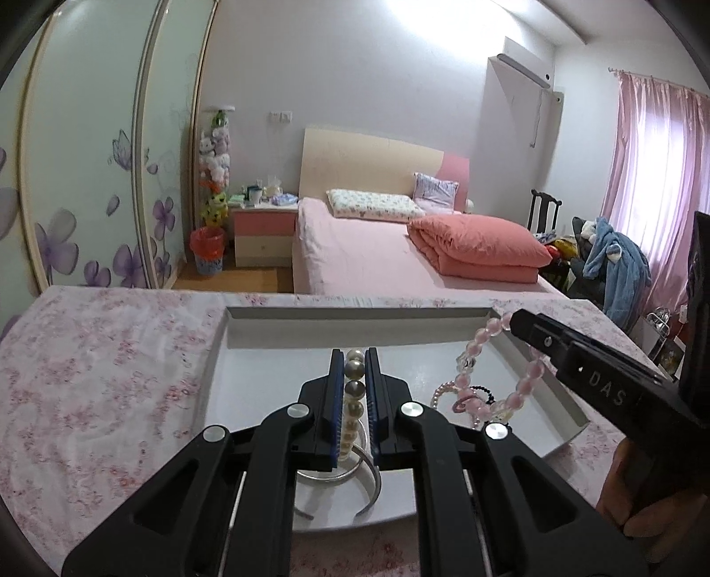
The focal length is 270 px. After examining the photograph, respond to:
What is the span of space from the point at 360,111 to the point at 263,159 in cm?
84.9

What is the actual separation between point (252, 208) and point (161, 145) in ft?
2.571

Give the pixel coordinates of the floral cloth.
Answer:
[111, 355]

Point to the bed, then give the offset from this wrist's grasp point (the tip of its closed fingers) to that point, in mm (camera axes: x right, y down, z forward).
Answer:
(355, 257), offset (6, -176, 1122)

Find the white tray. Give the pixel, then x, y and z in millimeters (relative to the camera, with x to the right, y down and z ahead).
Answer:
(249, 355), at (-102, 65, 249)

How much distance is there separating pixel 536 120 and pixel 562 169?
622 millimetres

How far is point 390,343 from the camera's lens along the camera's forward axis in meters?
0.294

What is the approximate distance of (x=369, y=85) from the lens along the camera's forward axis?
68.29 inches

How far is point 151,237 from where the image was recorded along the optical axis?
48.39 inches

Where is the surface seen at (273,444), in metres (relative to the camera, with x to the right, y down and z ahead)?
(-0.021, 0.041, 0.062)

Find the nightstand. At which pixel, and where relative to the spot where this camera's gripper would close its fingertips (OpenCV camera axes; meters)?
[263,231], offset (-0.628, -0.432, 1.682)

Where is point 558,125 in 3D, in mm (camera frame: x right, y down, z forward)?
(2317, -1846, 2029)

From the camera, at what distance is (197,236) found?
1.669 m

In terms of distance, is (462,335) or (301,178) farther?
(301,178)

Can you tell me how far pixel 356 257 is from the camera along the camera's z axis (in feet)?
4.108

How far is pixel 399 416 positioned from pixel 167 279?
188.8cm

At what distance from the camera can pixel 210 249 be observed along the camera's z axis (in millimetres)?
1677

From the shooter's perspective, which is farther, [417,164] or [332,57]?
[417,164]

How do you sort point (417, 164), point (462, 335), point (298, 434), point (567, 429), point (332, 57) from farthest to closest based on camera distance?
point (417, 164), point (332, 57), point (462, 335), point (567, 429), point (298, 434)

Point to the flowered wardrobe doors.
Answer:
(89,177)

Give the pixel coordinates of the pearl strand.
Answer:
(355,391)

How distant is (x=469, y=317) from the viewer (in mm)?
332

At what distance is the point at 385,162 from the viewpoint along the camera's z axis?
2.029m
